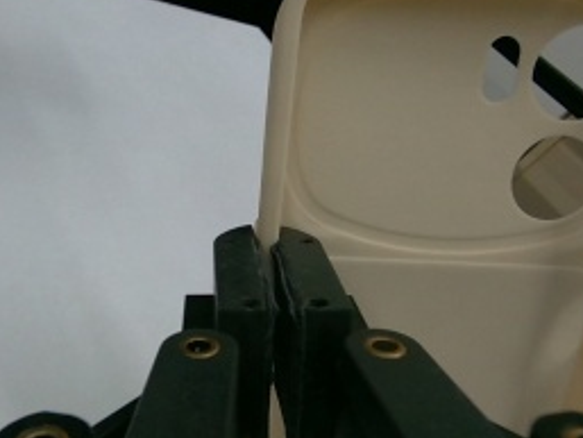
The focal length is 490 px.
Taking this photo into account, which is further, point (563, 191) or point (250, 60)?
point (563, 191)

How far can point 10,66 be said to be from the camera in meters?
0.299

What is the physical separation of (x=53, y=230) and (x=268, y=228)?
0.164 m

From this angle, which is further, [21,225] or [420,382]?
[21,225]

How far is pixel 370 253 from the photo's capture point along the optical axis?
0.440 feet

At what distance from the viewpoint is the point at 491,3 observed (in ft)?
0.397

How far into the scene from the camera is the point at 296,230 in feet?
0.427

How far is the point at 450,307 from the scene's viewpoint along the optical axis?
0.445 ft

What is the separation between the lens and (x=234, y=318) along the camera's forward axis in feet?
0.252

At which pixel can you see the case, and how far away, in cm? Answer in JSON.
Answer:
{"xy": [445, 194], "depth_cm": 13.6}

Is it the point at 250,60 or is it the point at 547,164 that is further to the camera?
the point at 547,164

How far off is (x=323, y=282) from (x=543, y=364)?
8.8 centimetres

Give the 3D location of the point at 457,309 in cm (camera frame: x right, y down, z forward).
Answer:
(4.3, 2.4, 13.6)

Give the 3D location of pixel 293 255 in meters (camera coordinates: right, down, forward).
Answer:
(0.000, 0.007, 0.097)

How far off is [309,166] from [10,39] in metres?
0.293

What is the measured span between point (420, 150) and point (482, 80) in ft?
0.070

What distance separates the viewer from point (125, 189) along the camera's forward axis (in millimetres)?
280

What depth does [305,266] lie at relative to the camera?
9.2 centimetres
